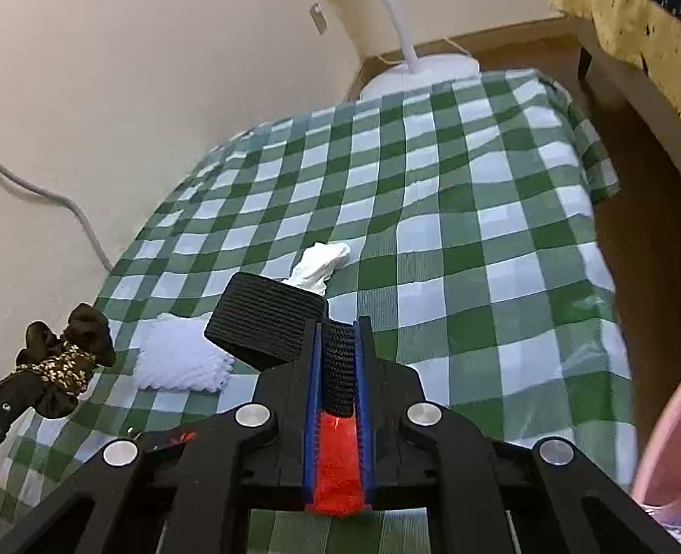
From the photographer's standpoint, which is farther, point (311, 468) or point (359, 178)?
point (359, 178)

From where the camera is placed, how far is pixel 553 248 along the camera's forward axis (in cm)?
23.6

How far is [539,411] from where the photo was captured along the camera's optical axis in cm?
18.0

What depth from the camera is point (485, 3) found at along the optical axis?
1.13 meters

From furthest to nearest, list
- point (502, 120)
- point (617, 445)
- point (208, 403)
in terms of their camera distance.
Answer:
1. point (502, 120)
2. point (208, 403)
3. point (617, 445)

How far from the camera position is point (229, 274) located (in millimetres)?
368

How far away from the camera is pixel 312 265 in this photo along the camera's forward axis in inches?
11.66

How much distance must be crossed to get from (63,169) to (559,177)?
47.7 centimetres

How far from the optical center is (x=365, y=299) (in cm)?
27.8

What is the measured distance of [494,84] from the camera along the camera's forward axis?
0.39 meters

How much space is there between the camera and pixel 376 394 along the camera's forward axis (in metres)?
0.09

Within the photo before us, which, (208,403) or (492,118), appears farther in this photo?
(492,118)

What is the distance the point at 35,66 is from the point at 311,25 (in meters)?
0.87

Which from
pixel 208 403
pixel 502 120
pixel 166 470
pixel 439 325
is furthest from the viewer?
pixel 502 120

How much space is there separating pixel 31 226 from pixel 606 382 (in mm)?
484

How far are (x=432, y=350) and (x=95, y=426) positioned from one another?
263mm

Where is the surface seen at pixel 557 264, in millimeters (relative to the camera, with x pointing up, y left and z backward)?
(5, -126, -227)

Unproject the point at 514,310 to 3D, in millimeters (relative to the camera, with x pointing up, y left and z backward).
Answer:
(-20, -95, -223)

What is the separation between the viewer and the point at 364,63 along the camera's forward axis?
1375 mm

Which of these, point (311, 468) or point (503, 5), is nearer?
point (311, 468)

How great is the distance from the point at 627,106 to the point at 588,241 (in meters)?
0.89

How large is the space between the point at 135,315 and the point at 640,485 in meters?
0.40

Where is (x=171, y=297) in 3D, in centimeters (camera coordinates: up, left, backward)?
(-2.1, 15.2, -36.7)
